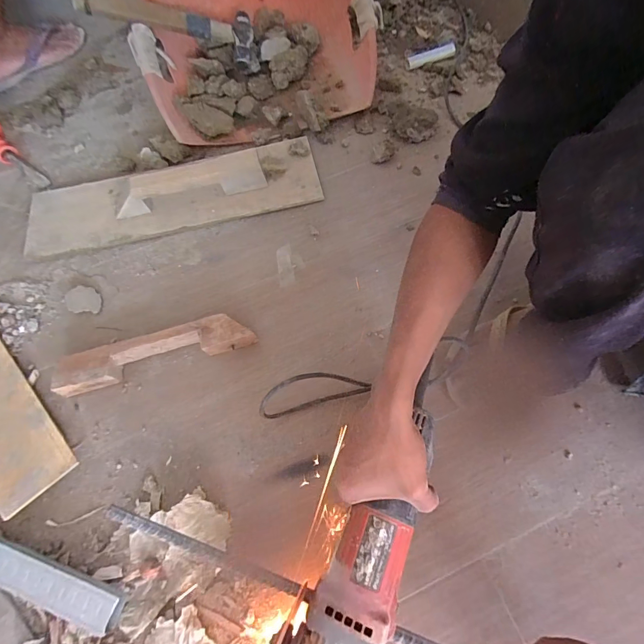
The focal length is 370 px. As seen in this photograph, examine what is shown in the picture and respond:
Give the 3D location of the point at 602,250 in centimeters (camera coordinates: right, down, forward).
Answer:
(13.0, -3.3, 16.1)

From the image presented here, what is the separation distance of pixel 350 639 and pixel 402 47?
0.995 m

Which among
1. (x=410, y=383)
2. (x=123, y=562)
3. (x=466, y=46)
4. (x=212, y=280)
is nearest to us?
(x=410, y=383)

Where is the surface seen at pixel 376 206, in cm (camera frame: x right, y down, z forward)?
(9.5, -19.7, 61.5)

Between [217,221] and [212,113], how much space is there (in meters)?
0.224

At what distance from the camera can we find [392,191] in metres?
0.625

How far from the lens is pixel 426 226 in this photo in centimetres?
33.6

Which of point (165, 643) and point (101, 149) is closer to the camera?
point (165, 643)

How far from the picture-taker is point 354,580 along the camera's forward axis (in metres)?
0.298

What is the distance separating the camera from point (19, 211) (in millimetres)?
672

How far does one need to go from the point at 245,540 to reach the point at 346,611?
185 mm

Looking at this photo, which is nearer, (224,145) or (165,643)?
(165,643)

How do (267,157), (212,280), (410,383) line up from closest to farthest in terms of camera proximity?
1. (410,383)
2. (212,280)
3. (267,157)

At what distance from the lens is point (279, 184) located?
63.9 cm

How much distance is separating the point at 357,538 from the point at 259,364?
0.268 m

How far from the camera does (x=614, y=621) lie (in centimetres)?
37.0

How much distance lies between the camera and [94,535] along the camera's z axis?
18.01 inches

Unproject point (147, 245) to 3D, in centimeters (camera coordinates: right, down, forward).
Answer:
(-28.9, -12.9, 62.5)

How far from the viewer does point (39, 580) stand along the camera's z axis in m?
0.420

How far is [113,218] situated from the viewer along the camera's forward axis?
636 millimetres

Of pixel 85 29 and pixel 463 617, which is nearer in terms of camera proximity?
pixel 463 617

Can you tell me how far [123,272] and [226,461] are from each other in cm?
34.9

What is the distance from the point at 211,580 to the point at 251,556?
0.166ft
